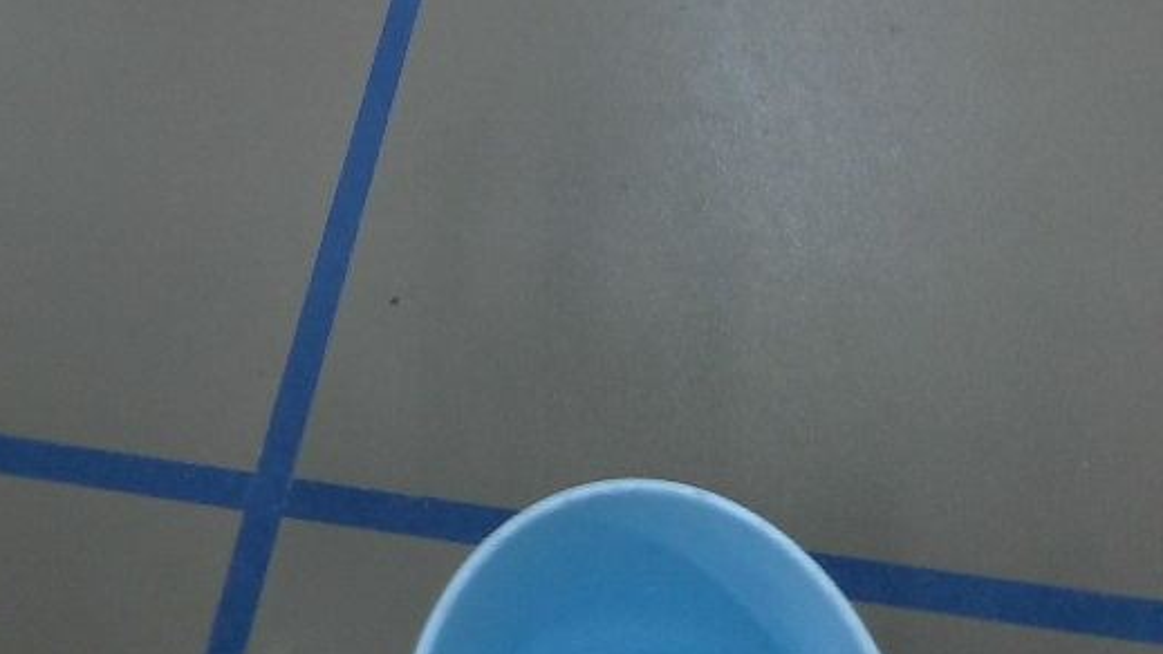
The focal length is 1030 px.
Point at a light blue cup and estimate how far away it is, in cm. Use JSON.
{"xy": [635, 614], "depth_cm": 17.0}
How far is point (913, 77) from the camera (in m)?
0.309
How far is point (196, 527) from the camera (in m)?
0.264
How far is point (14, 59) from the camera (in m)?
0.331
